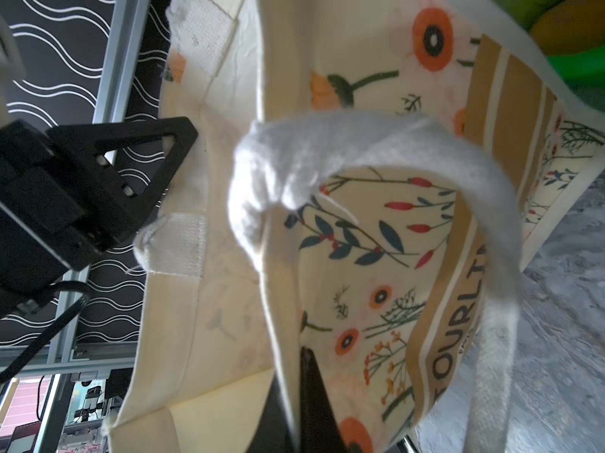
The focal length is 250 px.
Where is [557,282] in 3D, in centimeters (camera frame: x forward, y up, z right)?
(25.2, -5.0, 24.4)

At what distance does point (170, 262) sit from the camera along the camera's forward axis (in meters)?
0.178

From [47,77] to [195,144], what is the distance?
269 millimetres

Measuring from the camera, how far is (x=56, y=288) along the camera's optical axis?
149mm

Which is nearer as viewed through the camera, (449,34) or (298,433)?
(298,433)

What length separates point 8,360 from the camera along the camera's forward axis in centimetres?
41.4

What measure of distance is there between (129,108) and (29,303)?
0.288 metres

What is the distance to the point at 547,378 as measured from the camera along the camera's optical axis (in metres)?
0.246

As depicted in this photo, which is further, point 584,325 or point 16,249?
point 584,325

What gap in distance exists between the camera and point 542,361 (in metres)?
0.251

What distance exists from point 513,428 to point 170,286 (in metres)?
0.343

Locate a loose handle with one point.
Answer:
(358, 140)

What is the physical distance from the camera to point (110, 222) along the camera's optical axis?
14.8 cm

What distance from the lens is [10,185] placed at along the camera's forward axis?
0.360 ft

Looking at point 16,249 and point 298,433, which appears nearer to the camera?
point 298,433

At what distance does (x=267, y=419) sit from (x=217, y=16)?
20.4 cm

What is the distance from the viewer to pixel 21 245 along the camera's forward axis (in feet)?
0.415

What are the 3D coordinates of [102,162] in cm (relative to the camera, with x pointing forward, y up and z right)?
(14.9, 3.7, -12.1)
